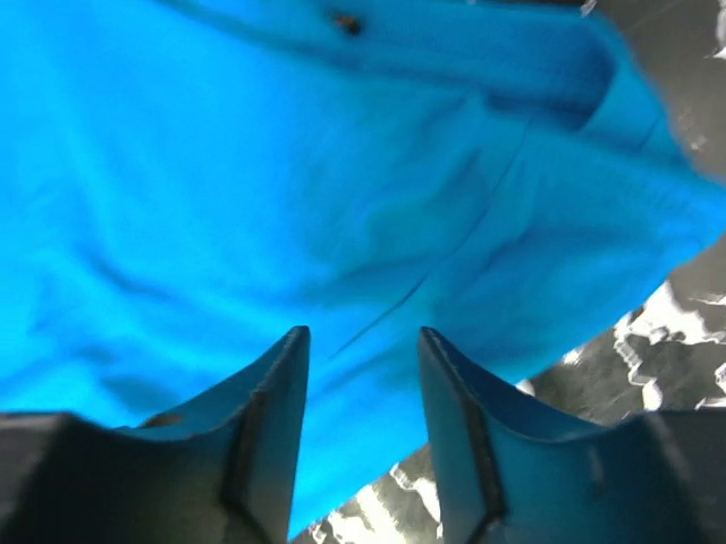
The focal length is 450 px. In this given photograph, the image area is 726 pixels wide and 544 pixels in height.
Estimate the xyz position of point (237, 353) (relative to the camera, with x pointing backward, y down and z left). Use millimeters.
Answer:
(-196, 34, 57)

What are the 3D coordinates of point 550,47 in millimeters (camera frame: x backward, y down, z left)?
(-122, -64, -51)

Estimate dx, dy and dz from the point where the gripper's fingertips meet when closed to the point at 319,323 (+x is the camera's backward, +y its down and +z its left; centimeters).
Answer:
(-3.1, 0.0, 1.8)

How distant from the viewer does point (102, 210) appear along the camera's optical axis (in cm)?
18.6

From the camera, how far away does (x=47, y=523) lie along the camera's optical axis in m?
0.035

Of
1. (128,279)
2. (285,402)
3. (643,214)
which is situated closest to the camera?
(285,402)

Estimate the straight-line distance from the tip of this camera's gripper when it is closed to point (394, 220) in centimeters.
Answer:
4.1

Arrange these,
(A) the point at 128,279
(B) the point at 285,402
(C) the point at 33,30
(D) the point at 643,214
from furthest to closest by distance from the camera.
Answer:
1. (A) the point at 128,279
2. (C) the point at 33,30
3. (D) the point at 643,214
4. (B) the point at 285,402

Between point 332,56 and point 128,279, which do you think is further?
point 128,279

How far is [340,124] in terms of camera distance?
5.74 inches

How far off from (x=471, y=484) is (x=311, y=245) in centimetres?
10.9

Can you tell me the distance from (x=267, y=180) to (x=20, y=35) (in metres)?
0.099

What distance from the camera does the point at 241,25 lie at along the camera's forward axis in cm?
14.1

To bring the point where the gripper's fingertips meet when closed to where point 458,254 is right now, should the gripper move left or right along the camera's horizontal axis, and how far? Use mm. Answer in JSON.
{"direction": "right", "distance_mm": 33}

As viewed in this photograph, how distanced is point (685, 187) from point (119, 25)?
0.186 m

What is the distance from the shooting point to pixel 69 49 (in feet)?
0.518

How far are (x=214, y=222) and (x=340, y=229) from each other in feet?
0.174

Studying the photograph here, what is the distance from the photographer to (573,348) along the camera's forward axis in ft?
0.506

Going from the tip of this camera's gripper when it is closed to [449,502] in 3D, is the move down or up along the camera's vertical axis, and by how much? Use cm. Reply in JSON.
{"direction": "down", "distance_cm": 3.2}

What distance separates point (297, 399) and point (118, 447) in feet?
0.287

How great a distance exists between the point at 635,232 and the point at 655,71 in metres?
0.045

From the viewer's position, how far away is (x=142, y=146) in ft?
0.560

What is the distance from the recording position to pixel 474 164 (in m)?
0.141

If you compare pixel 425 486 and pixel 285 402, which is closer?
pixel 285 402

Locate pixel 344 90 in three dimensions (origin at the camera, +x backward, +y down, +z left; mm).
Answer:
(-141, -60, 7)

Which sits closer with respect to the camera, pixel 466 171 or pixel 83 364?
pixel 466 171

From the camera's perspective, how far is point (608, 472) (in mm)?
41
